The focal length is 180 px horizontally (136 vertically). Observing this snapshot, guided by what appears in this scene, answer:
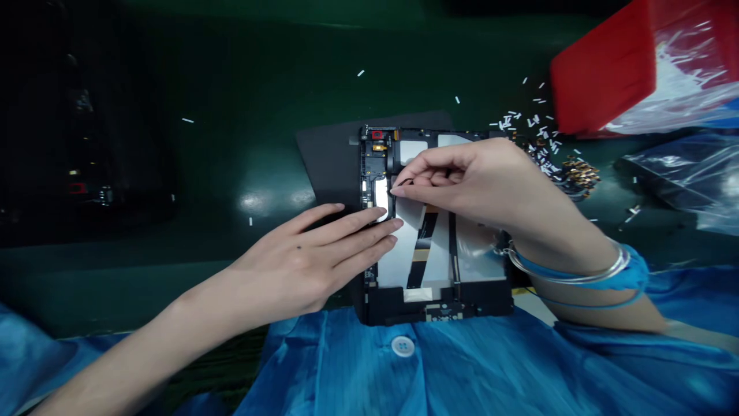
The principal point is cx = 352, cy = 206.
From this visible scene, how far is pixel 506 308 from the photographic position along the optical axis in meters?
0.176

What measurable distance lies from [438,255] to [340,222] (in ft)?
0.410

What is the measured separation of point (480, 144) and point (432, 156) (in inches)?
1.13

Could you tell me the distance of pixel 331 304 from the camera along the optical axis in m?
0.184

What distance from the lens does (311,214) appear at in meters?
0.125

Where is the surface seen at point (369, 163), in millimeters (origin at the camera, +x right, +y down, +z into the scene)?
(16, -52, 165)

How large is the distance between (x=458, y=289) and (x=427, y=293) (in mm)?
29

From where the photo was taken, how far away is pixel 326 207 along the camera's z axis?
13.1 centimetres

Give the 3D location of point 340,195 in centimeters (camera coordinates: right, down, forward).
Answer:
(-1.0, -1.4, 16.7)

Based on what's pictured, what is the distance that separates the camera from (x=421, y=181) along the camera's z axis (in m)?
0.155

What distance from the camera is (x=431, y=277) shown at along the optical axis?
176mm

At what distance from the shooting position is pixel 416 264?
16.9cm

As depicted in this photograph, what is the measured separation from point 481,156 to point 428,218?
83mm

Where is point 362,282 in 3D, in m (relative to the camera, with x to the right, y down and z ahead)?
(0.009, 0.091, 0.163)

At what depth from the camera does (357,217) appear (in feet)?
0.414

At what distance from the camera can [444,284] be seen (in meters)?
0.174
